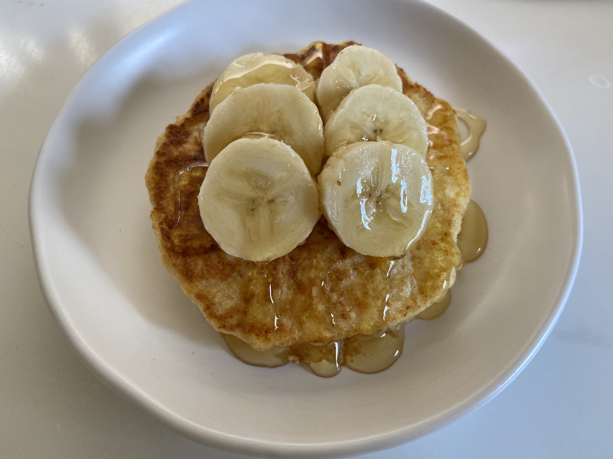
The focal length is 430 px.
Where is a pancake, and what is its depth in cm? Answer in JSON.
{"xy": [317, 264], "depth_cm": 13.3}
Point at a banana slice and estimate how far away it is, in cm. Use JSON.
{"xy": [258, 199], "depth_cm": 12.2}
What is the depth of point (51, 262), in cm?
12.8
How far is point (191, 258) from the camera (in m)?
0.134
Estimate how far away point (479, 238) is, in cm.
15.1
